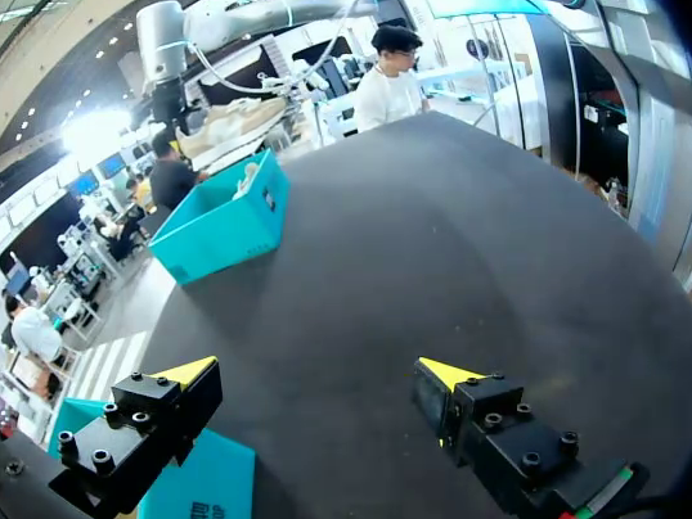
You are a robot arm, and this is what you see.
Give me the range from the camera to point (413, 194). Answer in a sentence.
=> The camera is separated from point (413, 194) by 544 mm.
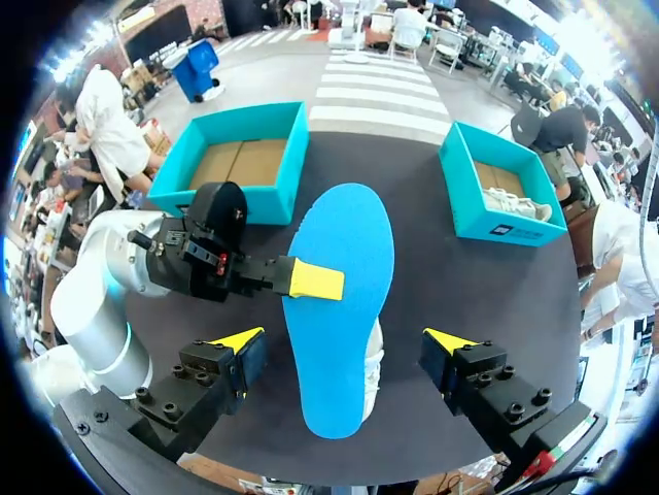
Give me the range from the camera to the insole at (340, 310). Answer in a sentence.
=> The camera is separated from the insole at (340, 310) by 164 mm.
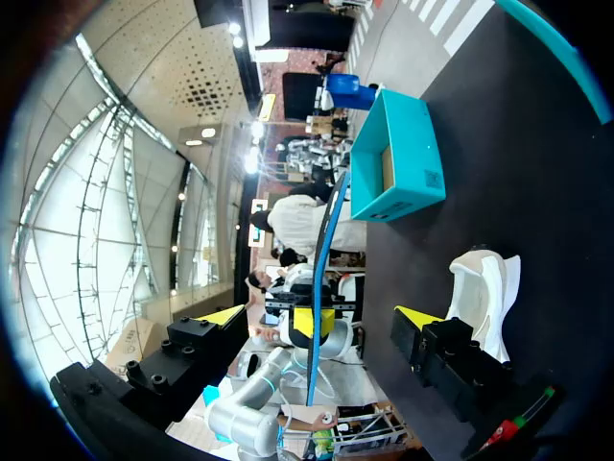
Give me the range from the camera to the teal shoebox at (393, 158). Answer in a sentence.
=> The camera is separated from the teal shoebox at (393, 158) by 385 mm.
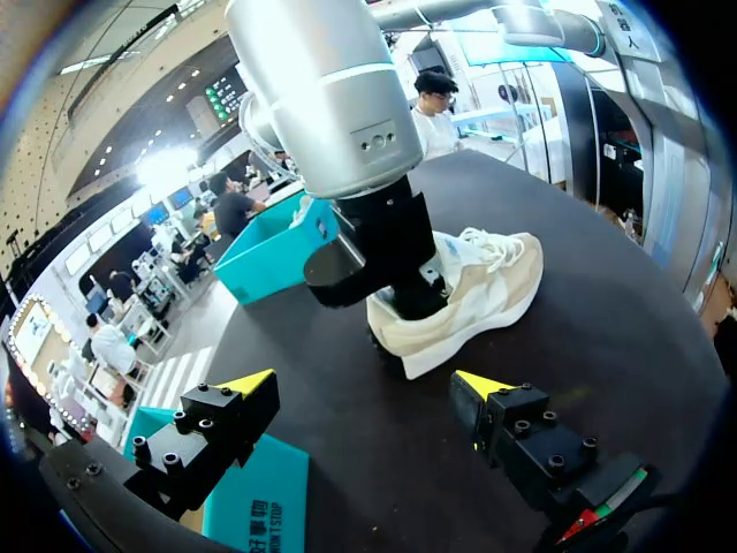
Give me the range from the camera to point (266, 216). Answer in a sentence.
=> The camera is separated from point (266, 216) by 852 mm.
